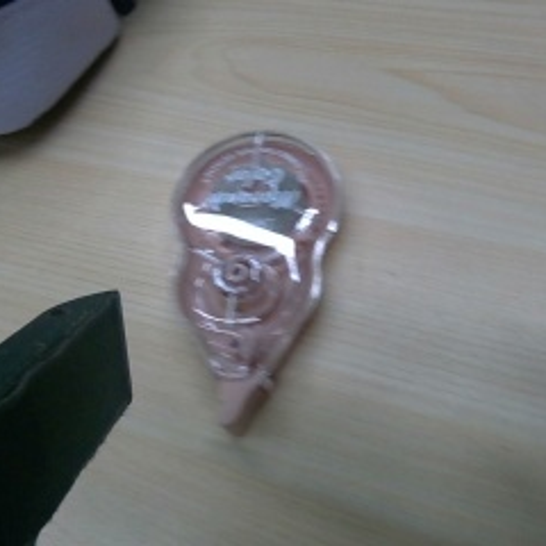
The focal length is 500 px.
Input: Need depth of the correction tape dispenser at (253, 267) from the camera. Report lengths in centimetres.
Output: 14
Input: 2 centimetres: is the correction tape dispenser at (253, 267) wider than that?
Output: yes
